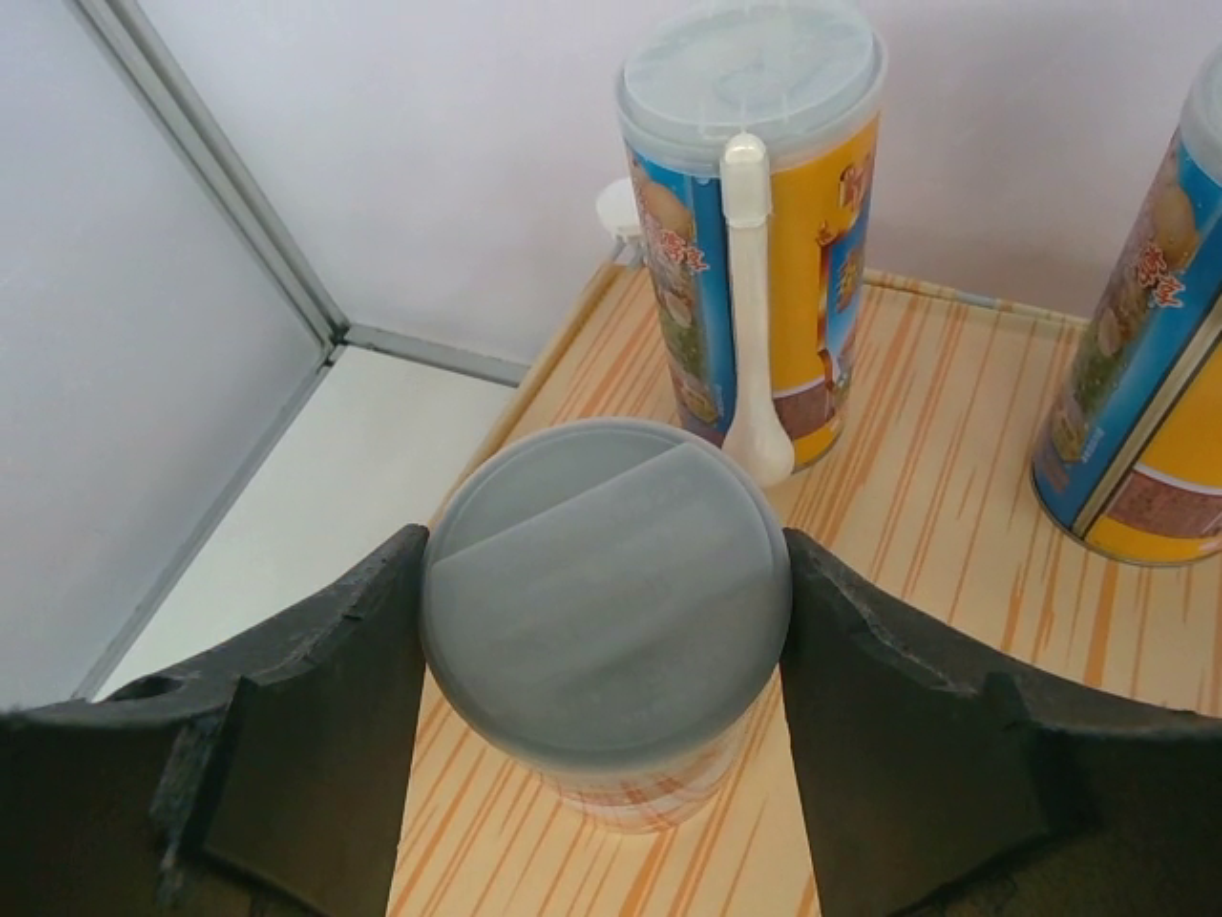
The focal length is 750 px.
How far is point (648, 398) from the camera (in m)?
0.308
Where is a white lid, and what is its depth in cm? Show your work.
Position in the image: (783, 71)
Opposite edges: (619, 89), (882, 74)
Span in pixels = √((882 − 619)² + (89 − 74)²) = 263 px
Physical span ≈ 6.3 cm
Distance from the camera = focal length × physical span / span in pixels = 750 × 6.3 / 263 = 18.0 cm
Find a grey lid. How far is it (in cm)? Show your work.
Position in the image: (604, 625)
Opposite edges: (606, 421), (606, 770)
Span in pixels = 770 − 421 = 349 px
Physical span ≈ 6.3 cm
Distance from the camera = focal length × physical span / span in pixels = 750 × 6.3 / 349 = 13.5 cm
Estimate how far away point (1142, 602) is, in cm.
23.1
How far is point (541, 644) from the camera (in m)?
0.128
